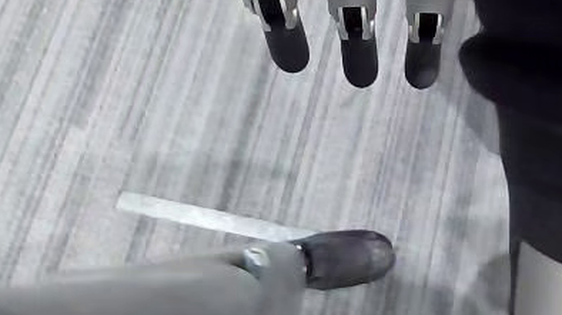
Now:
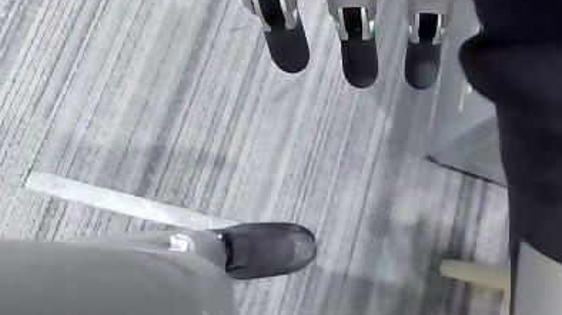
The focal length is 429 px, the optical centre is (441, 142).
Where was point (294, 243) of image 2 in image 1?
[371, 250]
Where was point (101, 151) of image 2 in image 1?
[184, 169]
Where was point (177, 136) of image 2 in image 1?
[253, 149]
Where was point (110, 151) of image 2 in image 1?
[192, 168]
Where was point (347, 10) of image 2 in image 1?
on the gripper
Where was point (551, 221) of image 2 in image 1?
on the gripper
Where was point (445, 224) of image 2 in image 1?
hidden
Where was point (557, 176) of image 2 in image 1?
on the gripper
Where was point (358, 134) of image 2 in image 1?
[427, 135]
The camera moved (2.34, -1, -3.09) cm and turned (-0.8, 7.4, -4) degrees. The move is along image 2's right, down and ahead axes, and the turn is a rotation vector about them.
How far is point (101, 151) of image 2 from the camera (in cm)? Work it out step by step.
Match in image 1: (184, 169)
Lens distortion: small
With the camera's turn undone = (184, 169) rotated by (0.8, -7.4, 4) degrees = (101, 144)
Shift in y = 144 - 151 = -7 px, too small to triangulate
Depth by eye ≈ 51.3 cm
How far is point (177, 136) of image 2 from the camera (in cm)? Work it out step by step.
Match in image 1: (253, 149)
Lens distortion: small
With the camera's turn undone = (253, 149) rotated by (0.8, -7.4, 4) degrees = (183, 127)
Shift in y = 127 - 136 = -9 px, too small to triangulate
Depth by eye ≈ 54.0 cm
